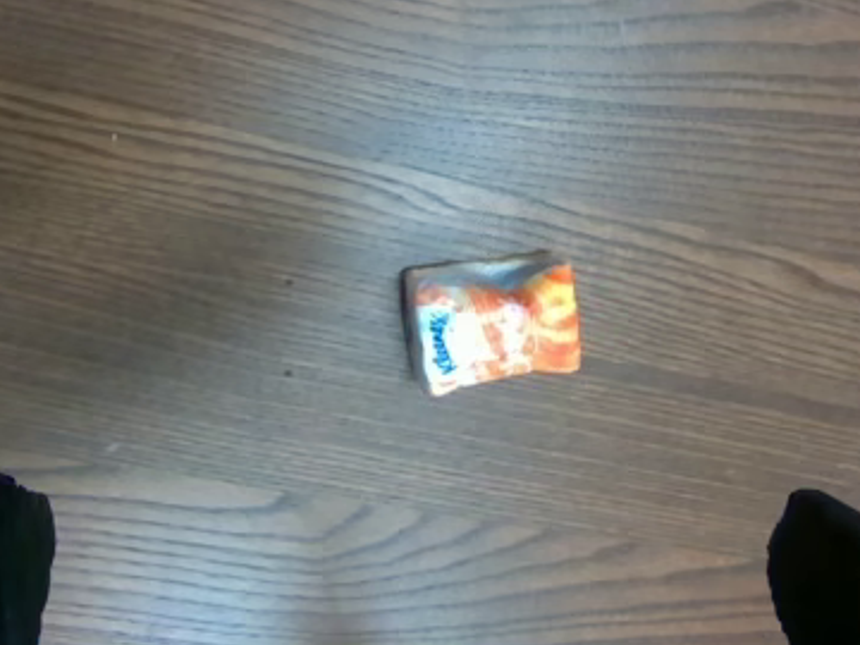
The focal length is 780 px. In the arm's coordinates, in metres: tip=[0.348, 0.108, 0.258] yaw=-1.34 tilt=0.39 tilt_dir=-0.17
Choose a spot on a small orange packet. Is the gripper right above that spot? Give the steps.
Small orange packet: at (490, 314)
Spot straight below the gripper: (310, 263)
Gap right in the picture ≈ 0.078 m
Gap up in the picture ≈ -0.019 m
Picture right, in the arm's axes = (cos(yaw), sin(yaw)) = (cos(-1.34), sin(-1.34)) = (0.229, -0.973)
Picture up, in the arm's axes = (-sin(yaw), cos(yaw)) = (0.973, 0.229)
Move = gap right · picture right + gap up · picture up = 0.078 · (0.229, -0.973) + (-0.019) · (0.973, 0.229) = (-0.001, -0.080) m
Target = tip + move = (0.348, 0.108) + (-0.001, -0.080) = (0.347, 0.028) m
Length of the move = √((-0.001)² + (-0.080)²) = 0.080 m
Lined up (within 0.02 m)? 0.080 ≥ 0.02, so no
